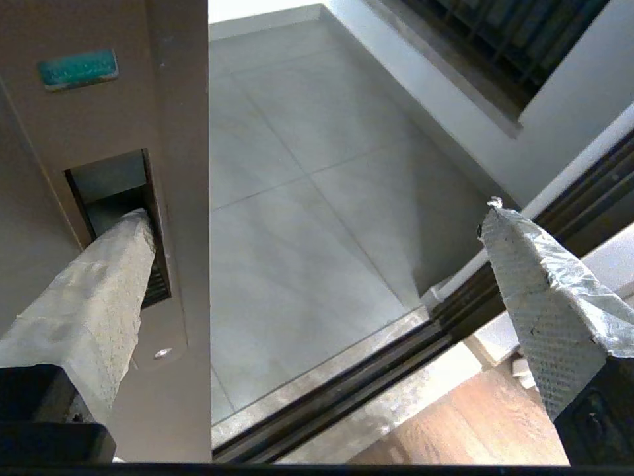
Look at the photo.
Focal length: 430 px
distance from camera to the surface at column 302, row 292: 1.29 metres.
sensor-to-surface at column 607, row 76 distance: 1.18 metres.
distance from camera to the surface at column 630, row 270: 0.82 metres.
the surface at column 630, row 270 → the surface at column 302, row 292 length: 0.78 metres.
